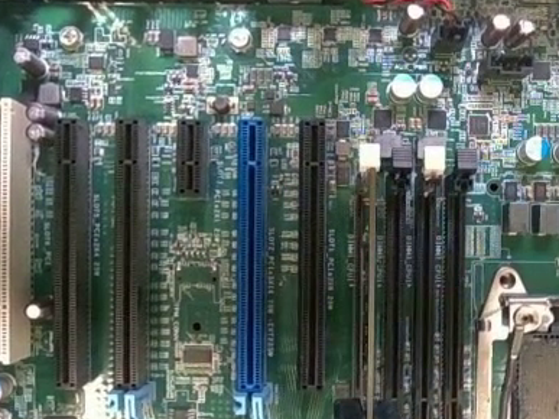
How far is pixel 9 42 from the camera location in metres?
0.205

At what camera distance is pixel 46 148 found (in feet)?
0.653

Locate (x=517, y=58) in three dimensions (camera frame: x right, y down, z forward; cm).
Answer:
(7.9, -5.0, 18.7)

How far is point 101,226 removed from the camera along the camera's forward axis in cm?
19.8

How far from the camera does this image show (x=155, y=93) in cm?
20.1

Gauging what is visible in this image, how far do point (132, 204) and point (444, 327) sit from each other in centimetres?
11.1

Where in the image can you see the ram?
(370,296)

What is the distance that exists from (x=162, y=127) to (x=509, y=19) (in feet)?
0.409

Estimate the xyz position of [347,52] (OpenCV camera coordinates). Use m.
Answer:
(0.023, -0.053, 0.199)

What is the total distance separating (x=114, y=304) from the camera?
0.623 ft

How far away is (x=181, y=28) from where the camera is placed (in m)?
0.202

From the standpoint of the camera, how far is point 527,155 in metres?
0.186

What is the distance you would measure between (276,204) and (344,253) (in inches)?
1.12

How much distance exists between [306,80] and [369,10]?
3.2cm

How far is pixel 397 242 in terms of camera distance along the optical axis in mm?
189
